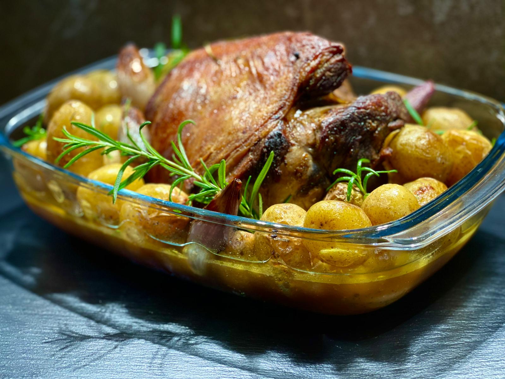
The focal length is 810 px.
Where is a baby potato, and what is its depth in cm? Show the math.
Location: (57, 131)
Edges: (64, 103), (80, 174)
Span in the image = sqrt((80 - 64)^2 + (174 - 103)^2) = 73 px
Real span ≈ 5.2 cm
Distance from the camera = focal length * real span / span in the image = 810 * 5.2 / 73 = 57.7 cm
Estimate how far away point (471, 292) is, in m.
0.54
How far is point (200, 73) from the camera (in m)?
0.60
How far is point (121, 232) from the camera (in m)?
0.54
